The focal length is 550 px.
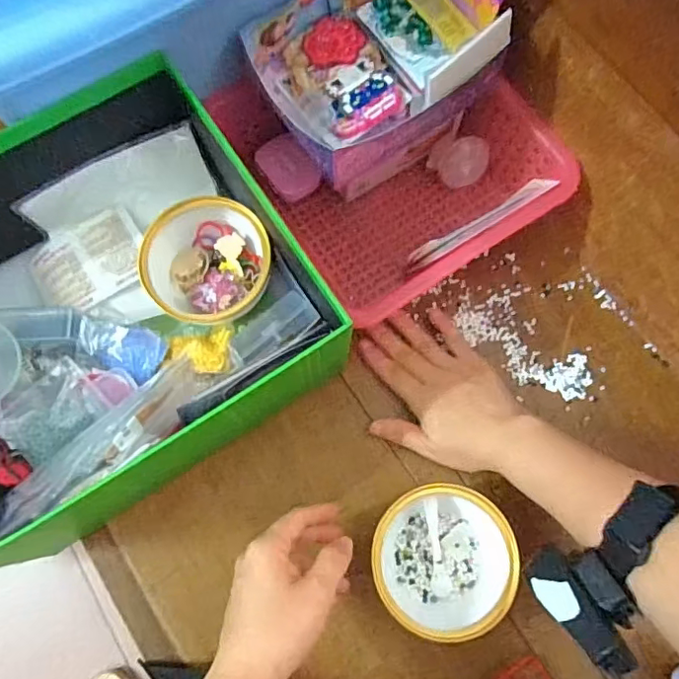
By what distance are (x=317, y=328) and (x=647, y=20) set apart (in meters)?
0.299

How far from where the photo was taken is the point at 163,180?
47.4 cm

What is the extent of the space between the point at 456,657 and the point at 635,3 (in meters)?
0.472

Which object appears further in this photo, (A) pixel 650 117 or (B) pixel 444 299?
(B) pixel 444 299

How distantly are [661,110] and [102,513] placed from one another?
1.653ft

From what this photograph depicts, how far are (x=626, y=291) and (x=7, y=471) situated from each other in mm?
513

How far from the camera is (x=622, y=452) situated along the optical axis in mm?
455

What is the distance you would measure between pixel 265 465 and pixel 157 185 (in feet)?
0.839

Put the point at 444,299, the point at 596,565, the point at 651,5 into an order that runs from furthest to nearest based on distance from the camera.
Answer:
1. the point at 444,299
2. the point at 651,5
3. the point at 596,565

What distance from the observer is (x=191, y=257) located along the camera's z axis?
18.30 inches

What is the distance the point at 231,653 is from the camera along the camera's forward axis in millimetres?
311

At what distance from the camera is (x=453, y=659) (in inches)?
16.30

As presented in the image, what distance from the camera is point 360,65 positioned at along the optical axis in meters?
0.440

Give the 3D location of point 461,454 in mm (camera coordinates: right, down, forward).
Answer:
(92, 87, 420)

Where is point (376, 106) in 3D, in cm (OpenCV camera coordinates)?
(2.9, -18.1, 42.9)

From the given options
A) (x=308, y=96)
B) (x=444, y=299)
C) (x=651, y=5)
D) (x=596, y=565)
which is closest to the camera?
(x=596, y=565)

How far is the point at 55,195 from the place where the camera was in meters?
0.454

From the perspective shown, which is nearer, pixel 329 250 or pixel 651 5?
pixel 651 5

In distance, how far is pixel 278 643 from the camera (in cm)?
31.4

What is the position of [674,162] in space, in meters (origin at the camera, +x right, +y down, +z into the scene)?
(0.233, -0.123, 0.385)

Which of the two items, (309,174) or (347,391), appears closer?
(347,391)

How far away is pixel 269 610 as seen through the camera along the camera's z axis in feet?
1.062

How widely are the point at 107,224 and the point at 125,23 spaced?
165mm
